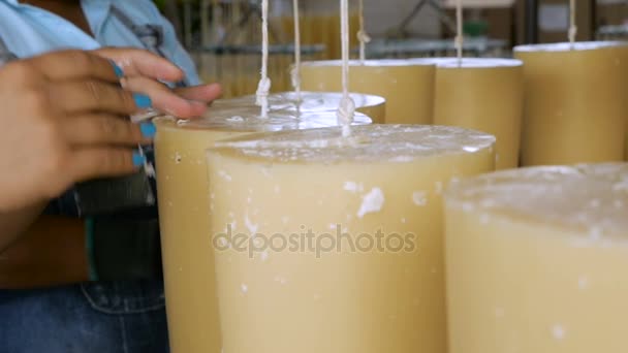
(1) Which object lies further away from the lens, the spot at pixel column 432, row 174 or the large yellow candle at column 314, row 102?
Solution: The large yellow candle at column 314, row 102 is further.
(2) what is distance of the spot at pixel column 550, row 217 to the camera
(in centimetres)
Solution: It's 63 cm away.
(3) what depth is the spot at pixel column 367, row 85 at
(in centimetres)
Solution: About 118 cm.
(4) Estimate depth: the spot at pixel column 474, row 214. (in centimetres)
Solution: It's 65 cm away.
